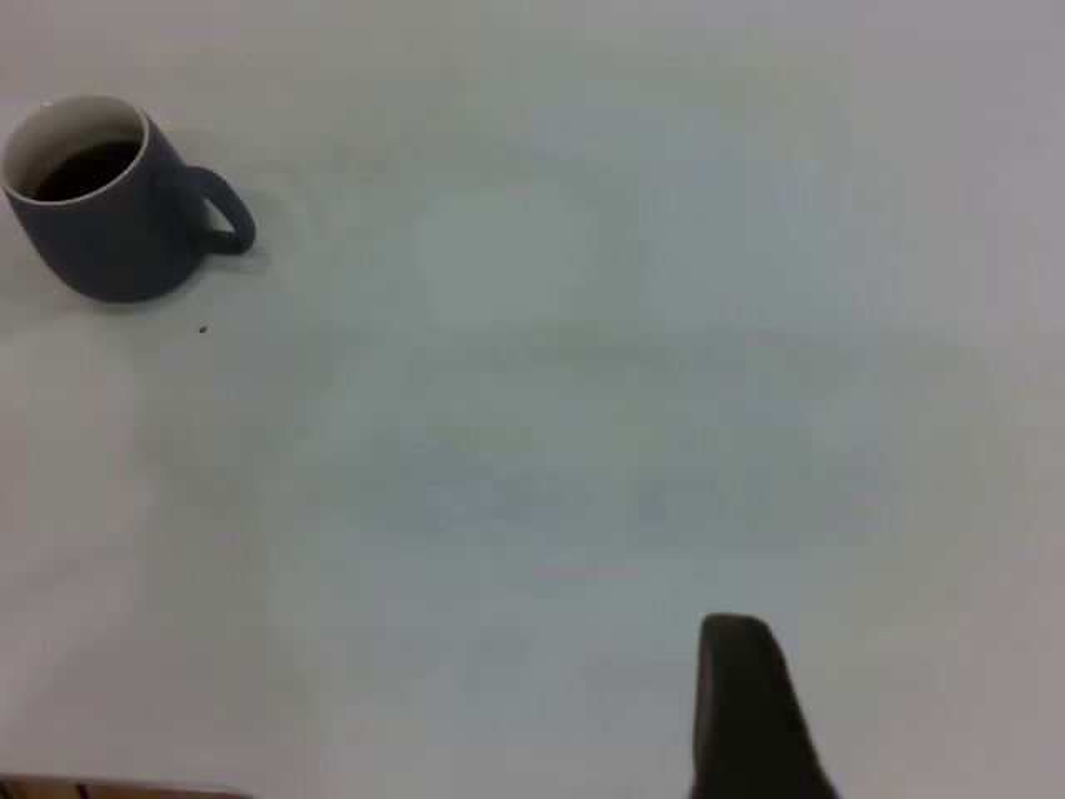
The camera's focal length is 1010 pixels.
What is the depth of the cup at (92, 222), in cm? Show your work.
Actual size: about 9.4 cm
Edges: (45, 263), (175, 152)
Apparent size = sqrt((175 - 45)^2 + (263 - 152)^2) = 171 px
Distance = focal length * actual size / apparent size = 1010 * 9.4 / 171 = 55.5 cm
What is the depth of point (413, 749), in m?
0.46
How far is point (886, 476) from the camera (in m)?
0.52
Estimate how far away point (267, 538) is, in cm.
51.6
